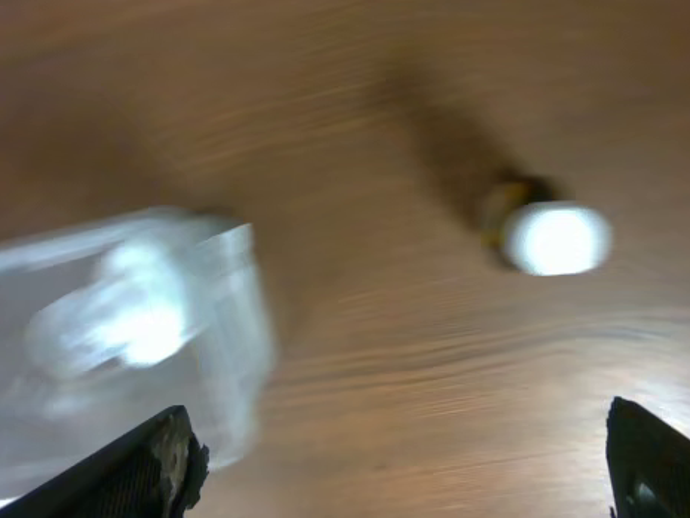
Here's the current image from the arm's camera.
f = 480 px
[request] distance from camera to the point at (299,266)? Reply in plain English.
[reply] It's roughly 0.33 m from the lens.
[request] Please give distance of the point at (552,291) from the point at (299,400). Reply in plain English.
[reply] I get 0.19 m.
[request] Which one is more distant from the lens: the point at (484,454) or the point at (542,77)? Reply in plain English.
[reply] The point at (484,454) is more distant.
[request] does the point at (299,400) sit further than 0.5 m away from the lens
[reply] no
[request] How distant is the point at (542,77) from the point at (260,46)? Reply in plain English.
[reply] About 0.17 m, straight-line.
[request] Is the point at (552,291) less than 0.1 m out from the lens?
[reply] no
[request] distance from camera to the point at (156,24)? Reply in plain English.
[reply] 0.31 m.
